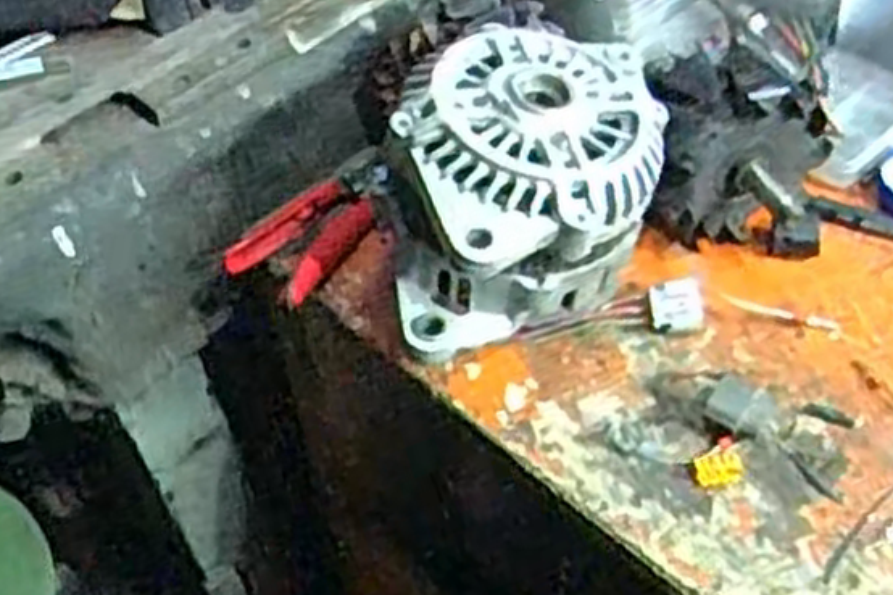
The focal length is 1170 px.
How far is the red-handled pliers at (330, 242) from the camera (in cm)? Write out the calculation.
Opposite edges: (235, 276), (380, 147)
Physical span across the line of sight ≈ 11.7 cm
Span in pixels = √((380 - 235)² + (276 - 147)²) = 194 px
Depth = focal length × physical span / span in pixels = 1170 × 11.7 / 194 = 70.6 cm
